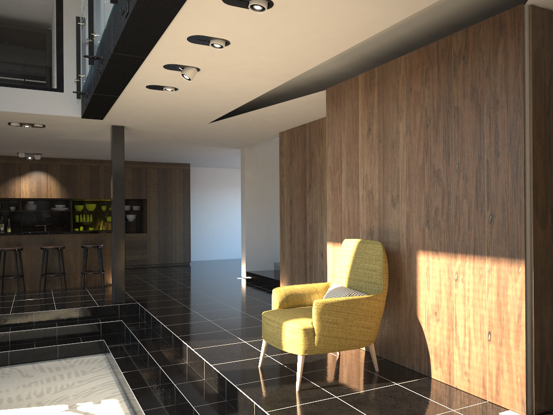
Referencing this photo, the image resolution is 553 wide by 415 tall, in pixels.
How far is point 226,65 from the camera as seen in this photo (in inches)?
172

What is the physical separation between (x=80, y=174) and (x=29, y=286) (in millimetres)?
3798

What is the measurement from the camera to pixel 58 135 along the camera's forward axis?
8.13 m

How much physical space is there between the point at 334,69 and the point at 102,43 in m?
2.54

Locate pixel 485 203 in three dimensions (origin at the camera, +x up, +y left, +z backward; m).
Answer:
(0.07, -1.48, -3.39)

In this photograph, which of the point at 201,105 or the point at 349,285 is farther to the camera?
the point at 201,105

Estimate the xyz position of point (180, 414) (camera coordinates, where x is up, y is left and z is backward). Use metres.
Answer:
(-1.70, 0.81, -4.06)

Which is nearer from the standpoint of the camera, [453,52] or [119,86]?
[453,52]

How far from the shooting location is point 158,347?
5.45 m

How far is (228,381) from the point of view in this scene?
3847mm

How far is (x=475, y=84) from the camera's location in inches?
136

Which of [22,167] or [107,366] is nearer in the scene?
[107,366]

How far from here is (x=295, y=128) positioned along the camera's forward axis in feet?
24.7

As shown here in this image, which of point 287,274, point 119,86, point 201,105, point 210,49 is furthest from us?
point 287,274

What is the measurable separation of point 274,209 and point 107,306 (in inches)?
163

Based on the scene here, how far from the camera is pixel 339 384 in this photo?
374 cm

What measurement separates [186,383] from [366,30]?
3325 mm

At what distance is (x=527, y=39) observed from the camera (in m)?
3.15

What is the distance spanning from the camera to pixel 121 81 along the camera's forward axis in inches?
190

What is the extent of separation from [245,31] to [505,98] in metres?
1.90

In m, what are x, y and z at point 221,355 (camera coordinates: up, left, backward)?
(-1.34, 0.52, -4.53)

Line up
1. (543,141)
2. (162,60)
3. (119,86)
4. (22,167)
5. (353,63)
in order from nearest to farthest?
1. (543,141)
2. (162,60)
3. (119,86)
4. (353,63)
5. (22,167)

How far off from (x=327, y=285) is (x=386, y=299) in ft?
1.85
